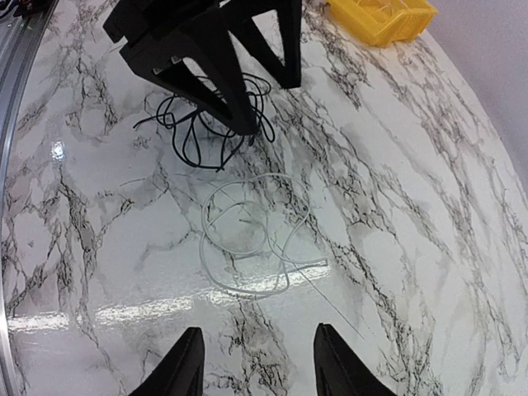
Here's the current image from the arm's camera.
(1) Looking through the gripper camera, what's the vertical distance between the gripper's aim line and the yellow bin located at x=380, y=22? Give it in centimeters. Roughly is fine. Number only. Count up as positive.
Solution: +17
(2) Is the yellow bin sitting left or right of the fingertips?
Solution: right
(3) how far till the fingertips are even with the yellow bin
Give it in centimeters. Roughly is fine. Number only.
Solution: 34
